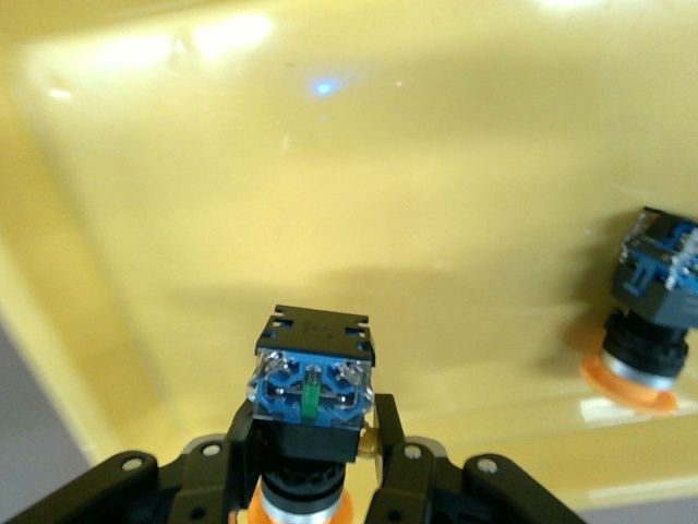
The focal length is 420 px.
**Judging from the image, how far is the yellow tray at <360, 164> from the orange-yellow-capped button at <313, 382>, in centimeters? Reply in plain English.**
~8.4 cm

**From the viewpoint of this shot, is the yellow tray at <360, 164> under 8.6 cm away?**
No.

**Next, the distance between the spot at <101, 150> and the spot at <155, 161>. Give it in centimeters. Reply in plain English.**
Roughly 2.0 cm.

**Say how far the spot at <44, 183> is from the spot at <380, 234>. Give it in centimeters. Reply in plain English.**
12.8 cm or so.

**Can you tell how far the spot at <101, 150> is from the camera, in centimeters? Reply in plain English.**
15.7 cm, roughly.

**Am I right that the spot at <402, 486> is closer to the camera than the orange-yellow-capped button at <313, 382>, or not?**
Yes.

**Can you estimate how far the spot at <402, 486> is from the spot at <386, 150>, in centimeters? Reply in plain English.**
They're about 11.4 cm apart.

